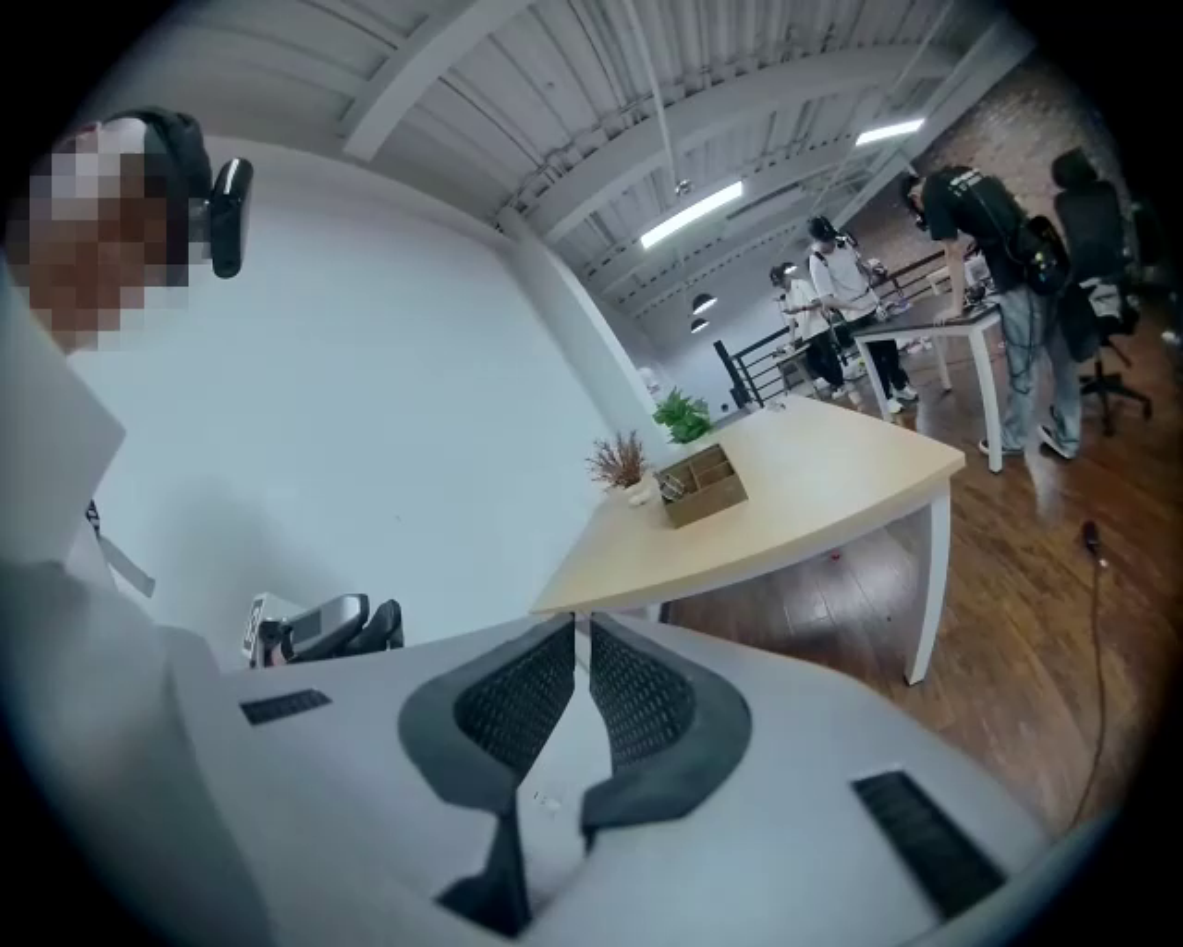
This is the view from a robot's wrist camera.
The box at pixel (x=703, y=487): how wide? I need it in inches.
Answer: 8.1 in
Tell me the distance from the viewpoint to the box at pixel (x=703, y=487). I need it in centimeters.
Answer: 70.8 cm
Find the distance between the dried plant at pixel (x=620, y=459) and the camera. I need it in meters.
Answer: 0.990 m
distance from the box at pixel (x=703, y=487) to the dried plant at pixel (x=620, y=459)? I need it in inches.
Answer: 13.8 in
